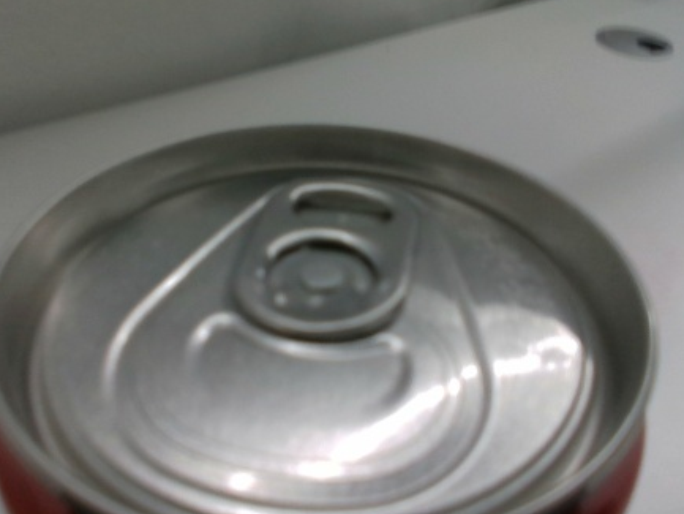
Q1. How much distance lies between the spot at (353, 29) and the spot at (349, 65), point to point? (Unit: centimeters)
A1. 6.5cm

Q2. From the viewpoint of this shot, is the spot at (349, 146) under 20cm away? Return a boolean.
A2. false

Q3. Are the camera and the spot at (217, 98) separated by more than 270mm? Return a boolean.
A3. true

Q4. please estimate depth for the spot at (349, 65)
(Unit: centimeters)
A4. 45.9cm

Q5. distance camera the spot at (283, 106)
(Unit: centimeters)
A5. 41.3cm

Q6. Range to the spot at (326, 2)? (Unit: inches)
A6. 18.8in

